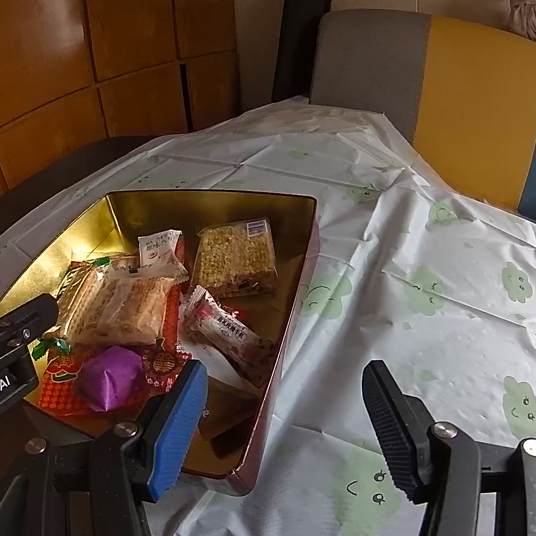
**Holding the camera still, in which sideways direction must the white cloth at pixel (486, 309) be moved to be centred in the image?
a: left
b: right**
a

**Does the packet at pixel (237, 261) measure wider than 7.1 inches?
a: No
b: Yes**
a

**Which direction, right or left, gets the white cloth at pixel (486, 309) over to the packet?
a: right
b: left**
b

